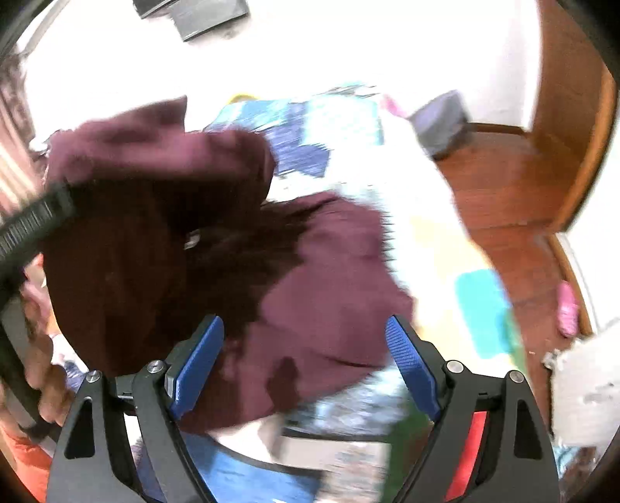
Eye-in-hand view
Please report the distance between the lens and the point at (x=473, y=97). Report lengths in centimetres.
102.1
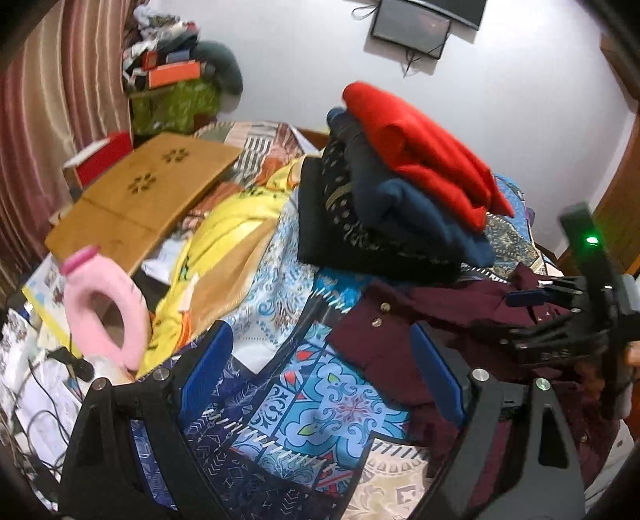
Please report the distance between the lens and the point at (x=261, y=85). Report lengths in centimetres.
120.8
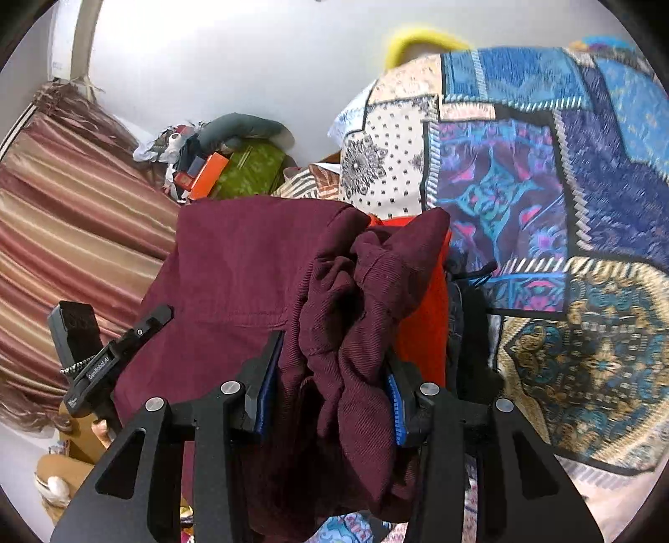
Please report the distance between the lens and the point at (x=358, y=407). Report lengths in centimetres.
7.1
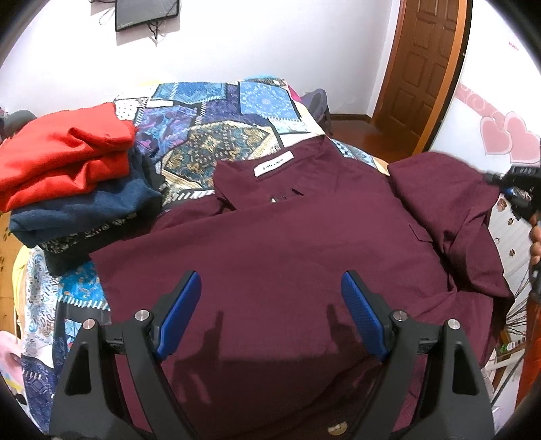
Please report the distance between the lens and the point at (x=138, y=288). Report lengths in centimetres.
19.1
